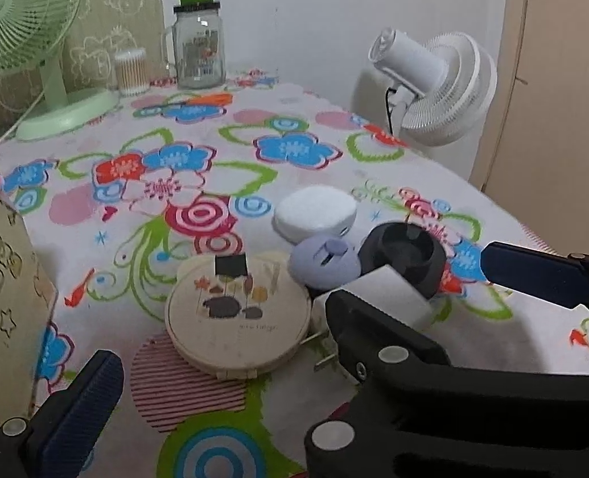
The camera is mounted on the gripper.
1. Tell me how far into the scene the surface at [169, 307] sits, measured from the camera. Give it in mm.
168mm
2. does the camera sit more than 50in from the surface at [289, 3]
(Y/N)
N
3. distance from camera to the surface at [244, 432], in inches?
5.1in
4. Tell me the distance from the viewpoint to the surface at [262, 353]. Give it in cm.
15.2cm
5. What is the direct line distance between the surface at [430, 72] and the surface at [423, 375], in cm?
74.1cm
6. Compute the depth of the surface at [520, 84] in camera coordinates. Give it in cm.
90.5cm
